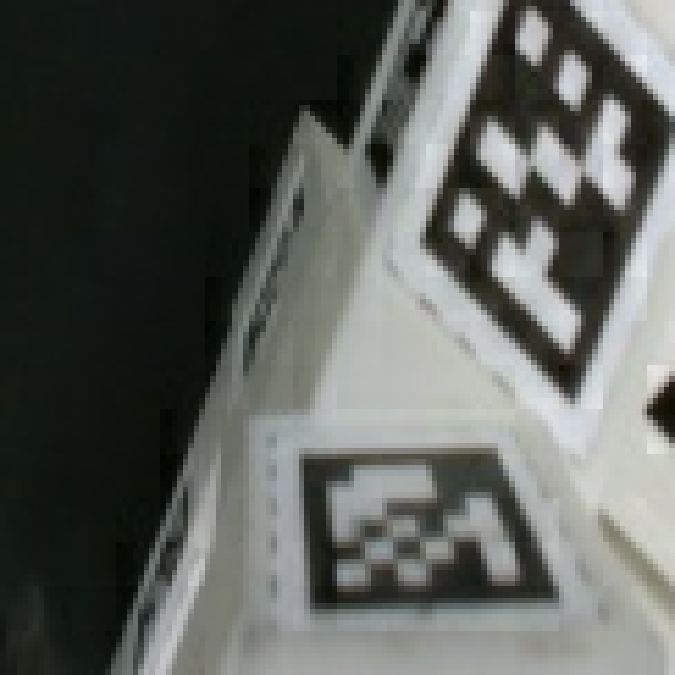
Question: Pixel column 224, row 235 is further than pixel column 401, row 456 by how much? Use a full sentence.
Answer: Taking pixel column 401, row 456 as the reference, pixel column 224, row 235 is farther away by 95 mm.

